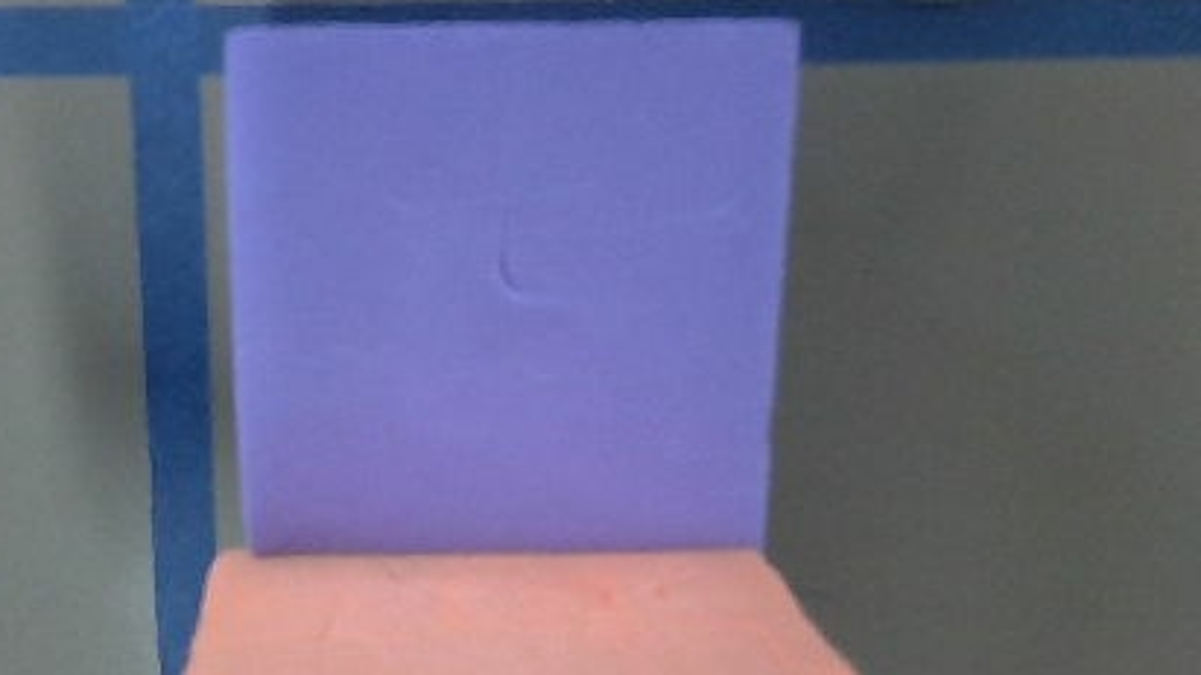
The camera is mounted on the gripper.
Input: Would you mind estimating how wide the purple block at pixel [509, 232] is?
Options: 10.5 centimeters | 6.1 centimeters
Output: 6.1 centimeters
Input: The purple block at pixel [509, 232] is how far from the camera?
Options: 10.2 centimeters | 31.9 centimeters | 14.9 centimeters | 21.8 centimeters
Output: 14.9 centimeters
